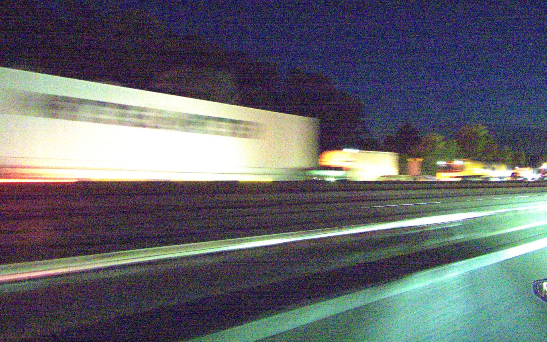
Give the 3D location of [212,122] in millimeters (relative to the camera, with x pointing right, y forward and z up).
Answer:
(-2540, 11215, 1941)

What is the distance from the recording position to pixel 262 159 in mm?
12380

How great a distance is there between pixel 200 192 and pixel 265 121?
29.4 ft

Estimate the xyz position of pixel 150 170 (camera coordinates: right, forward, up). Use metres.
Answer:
(-4.50, 10.07, 0.10)

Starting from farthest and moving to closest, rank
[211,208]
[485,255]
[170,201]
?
[485,255] → [211,208] → [170,201]

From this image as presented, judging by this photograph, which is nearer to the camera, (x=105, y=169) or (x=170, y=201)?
(x=170, y=201)

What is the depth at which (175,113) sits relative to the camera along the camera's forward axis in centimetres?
1048

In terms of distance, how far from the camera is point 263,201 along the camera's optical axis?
14.0ft

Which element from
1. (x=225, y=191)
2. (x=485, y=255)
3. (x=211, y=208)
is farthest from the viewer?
(x=485, y=255)

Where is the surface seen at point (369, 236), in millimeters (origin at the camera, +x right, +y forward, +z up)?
(1986, 5929, -1294)

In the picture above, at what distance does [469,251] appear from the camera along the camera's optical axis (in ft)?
18.2

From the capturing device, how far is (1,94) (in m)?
7.98

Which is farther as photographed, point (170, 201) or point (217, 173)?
point (217, 173)

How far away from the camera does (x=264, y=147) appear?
489 inches

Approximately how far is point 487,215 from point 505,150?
8320cm

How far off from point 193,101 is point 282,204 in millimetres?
7854

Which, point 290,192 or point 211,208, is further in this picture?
point 290,192

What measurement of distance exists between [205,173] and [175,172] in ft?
3.84

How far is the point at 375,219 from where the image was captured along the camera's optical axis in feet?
18.2

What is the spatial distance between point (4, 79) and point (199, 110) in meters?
5.60

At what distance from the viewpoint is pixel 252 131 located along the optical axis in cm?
1220

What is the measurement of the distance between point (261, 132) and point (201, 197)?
894 centimetres

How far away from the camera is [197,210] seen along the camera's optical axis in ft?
12.2
